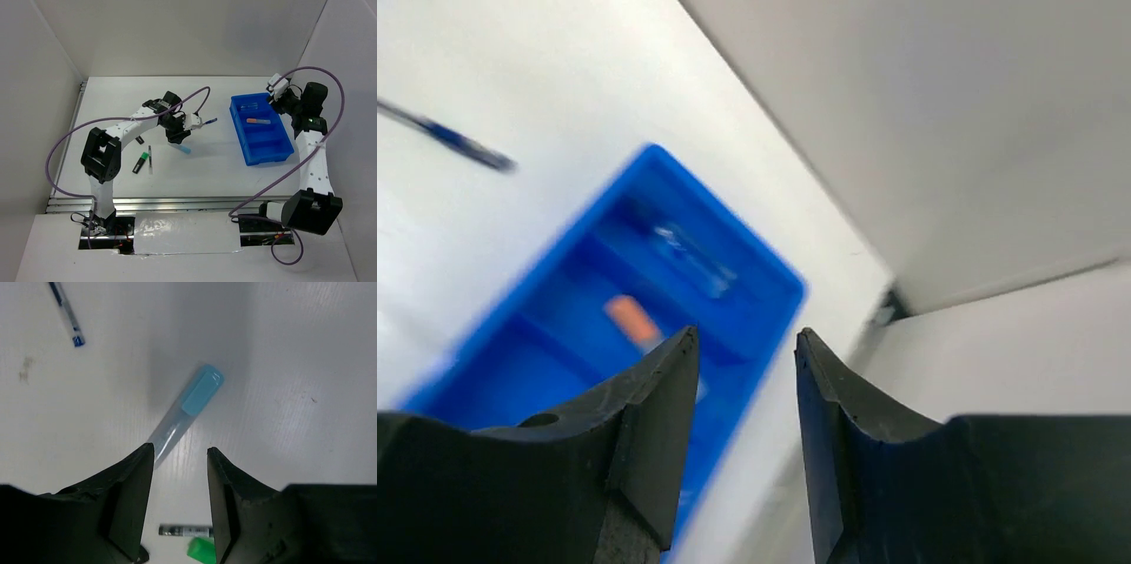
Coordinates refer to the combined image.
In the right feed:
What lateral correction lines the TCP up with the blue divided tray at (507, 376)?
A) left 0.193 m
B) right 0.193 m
A) left 0.193 m
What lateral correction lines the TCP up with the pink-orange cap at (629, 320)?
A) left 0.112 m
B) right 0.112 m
A) left 0.112 m
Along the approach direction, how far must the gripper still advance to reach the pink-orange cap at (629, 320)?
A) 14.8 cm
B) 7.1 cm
A) 14.8 cm
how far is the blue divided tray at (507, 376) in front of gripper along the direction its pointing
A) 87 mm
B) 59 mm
A) 87 mm
